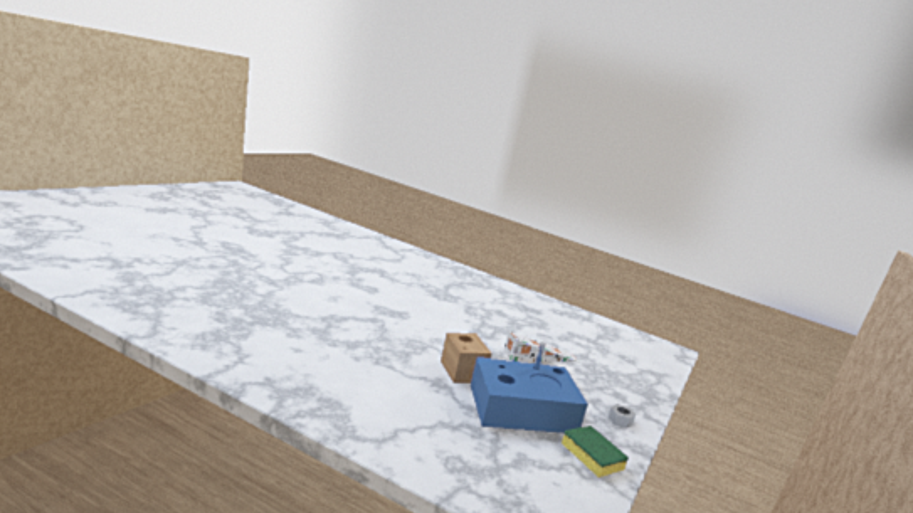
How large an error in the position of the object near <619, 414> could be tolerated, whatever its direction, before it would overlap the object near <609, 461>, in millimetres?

roughly 81 millimetres

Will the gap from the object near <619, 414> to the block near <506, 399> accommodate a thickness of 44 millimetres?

yep

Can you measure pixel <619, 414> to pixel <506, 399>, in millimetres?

roughly 219 millimetres

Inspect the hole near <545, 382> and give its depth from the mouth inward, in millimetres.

roughly 3 millimetres

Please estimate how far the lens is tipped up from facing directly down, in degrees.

roughly 74°

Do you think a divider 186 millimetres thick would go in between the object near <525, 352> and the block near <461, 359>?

nope

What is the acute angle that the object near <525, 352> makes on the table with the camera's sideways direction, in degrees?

roughly 19°

